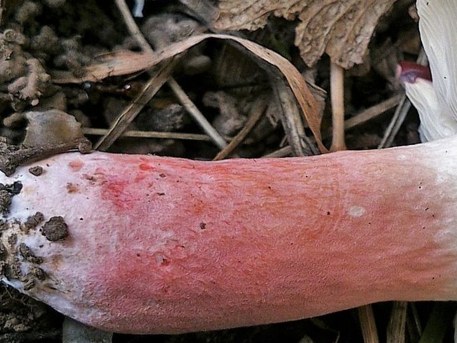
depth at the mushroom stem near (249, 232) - 88 mm
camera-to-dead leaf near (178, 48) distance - 109 mm
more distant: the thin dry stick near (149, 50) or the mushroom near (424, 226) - the thin dry stick
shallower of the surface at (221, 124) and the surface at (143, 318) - the surface at (143, 318)
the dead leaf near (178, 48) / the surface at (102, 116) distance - 16 mm
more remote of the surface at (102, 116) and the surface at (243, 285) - the surface at (102, 116)
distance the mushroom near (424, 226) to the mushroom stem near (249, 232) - 22 mm
